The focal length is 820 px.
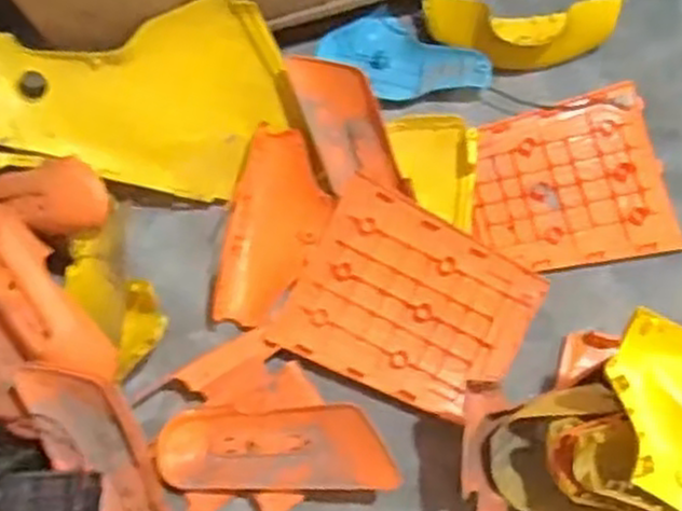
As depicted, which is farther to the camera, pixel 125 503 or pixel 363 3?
pixel 363 3

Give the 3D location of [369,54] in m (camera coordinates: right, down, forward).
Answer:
(0.046, -0.323, 1.302)

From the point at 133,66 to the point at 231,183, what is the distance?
21.9cm

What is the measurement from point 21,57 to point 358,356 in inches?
24.41

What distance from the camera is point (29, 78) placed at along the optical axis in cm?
115.3

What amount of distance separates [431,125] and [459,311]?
0.286m

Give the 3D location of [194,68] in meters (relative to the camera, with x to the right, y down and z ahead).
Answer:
(-0.211, -0.271, 1.187)

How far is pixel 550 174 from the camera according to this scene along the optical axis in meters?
1.214

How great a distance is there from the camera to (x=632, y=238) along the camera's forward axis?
1176 mm

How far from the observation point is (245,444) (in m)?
1.156

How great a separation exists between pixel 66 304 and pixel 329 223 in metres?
0.374

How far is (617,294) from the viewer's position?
116.4 cm

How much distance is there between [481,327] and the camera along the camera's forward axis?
1138mm

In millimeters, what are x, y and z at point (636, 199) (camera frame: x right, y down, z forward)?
(437, -82, 1191)

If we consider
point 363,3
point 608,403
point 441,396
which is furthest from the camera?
point 363,3

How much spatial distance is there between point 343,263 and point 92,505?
0.450m

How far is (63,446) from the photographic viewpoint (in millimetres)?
1091

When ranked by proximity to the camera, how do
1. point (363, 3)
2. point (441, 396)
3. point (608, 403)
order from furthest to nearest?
point (363, 3) > point (441, 396) > point (608, 403)

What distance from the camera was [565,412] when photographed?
987 millimetres

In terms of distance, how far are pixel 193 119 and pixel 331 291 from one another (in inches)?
12.91

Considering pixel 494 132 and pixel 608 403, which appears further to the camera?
pixel 494 132

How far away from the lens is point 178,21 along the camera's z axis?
3.783 ft
